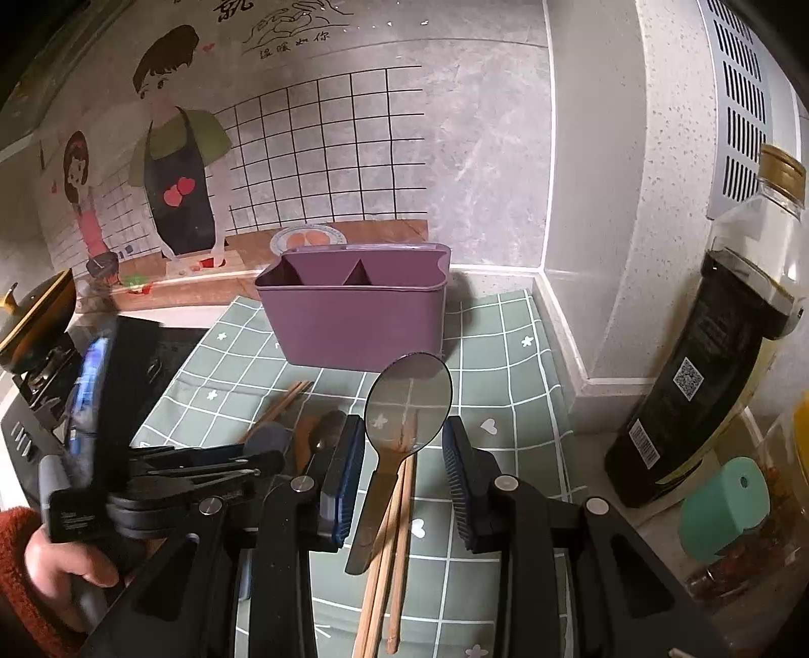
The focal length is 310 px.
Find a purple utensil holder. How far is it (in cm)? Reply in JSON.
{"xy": [347, 307], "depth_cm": 27.7}
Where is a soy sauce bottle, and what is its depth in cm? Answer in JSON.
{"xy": [661, 451], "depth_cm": 14.5}
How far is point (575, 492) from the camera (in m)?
0.18
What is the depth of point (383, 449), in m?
0.12
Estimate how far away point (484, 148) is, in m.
0.29
